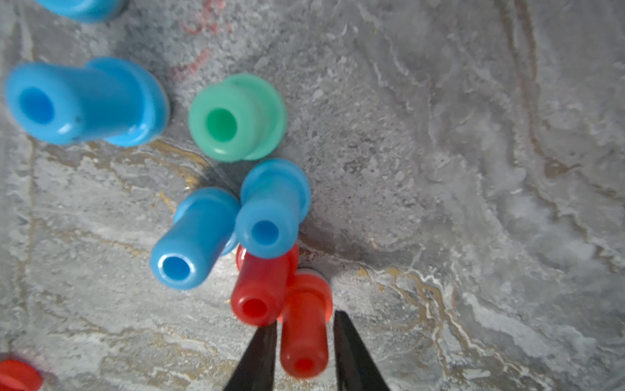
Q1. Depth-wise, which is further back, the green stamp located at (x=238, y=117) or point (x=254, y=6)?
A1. point (x=254, y=6)

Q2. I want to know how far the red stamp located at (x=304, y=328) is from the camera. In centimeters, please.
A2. around 8.4 cm

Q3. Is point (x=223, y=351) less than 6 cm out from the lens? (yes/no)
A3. no

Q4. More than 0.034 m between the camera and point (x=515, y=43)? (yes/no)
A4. yes

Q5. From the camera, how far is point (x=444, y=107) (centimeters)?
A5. around 9.0 cm

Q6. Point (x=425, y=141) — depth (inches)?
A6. around 3.7 in

